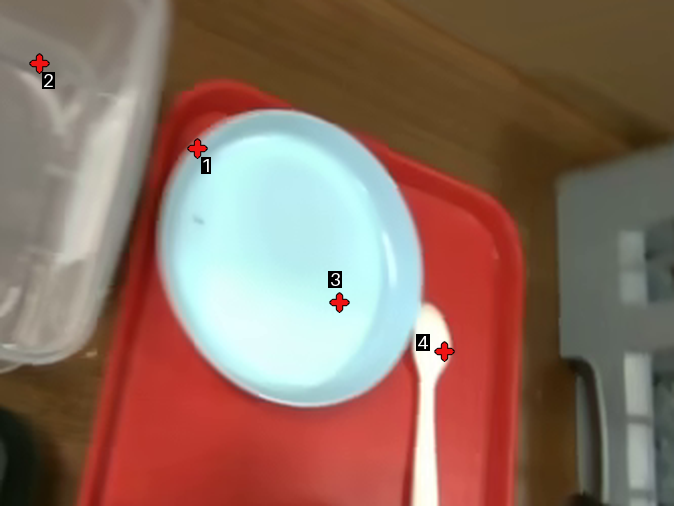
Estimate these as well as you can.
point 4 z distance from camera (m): 0.467
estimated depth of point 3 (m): 0.430
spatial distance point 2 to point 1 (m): 0.097
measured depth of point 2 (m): 0.349
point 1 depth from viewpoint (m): 0.384
